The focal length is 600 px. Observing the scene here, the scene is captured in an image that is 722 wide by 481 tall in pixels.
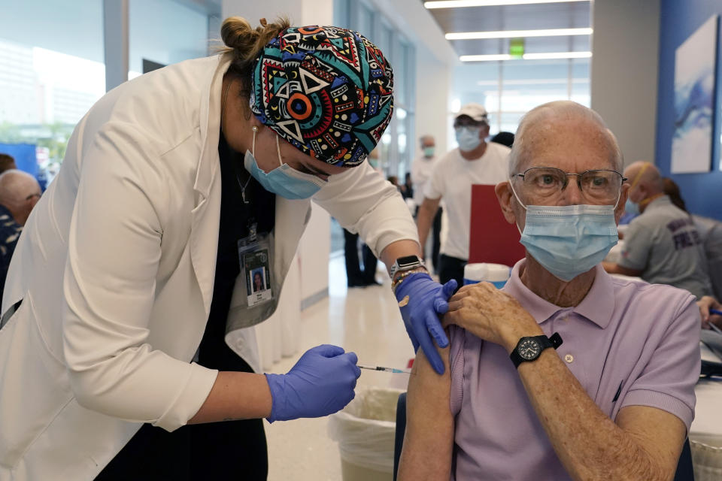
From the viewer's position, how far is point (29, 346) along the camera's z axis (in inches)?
45.7

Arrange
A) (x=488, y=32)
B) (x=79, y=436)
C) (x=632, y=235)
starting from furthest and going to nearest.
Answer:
1. (x=488, y=32)
2. (x=632, y=235)
3. (x=79, y=436)

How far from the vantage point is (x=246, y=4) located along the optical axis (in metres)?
4.21

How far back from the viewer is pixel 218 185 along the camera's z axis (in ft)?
3.94

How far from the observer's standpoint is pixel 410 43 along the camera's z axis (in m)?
12.2

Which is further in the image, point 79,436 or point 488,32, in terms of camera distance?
point 488,32

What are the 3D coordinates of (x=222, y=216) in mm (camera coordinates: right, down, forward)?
(-309, -54, 1333)

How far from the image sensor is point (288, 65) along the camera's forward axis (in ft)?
3.63

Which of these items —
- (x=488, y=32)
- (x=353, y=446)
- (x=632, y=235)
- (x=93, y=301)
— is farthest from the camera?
(x=488, y=32)

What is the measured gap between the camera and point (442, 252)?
12.5ft

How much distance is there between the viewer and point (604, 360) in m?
1.16

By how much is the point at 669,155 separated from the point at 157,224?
573 centimetres

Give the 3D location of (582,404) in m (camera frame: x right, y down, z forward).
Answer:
(0.38, 0.28, 1.02)

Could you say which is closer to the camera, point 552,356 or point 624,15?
point 552,356

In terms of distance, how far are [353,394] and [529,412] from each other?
0.35 m

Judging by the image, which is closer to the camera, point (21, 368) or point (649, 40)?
point (21, 368)

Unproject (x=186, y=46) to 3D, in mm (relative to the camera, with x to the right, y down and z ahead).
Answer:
(-1112, -1237, 3828)

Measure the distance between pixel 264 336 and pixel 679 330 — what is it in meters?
2.73

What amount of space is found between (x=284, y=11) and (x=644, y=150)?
4.22 metres

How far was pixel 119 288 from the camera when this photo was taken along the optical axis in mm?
965

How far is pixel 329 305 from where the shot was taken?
18.6ft

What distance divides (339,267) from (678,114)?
4.87 m

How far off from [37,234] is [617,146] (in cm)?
118
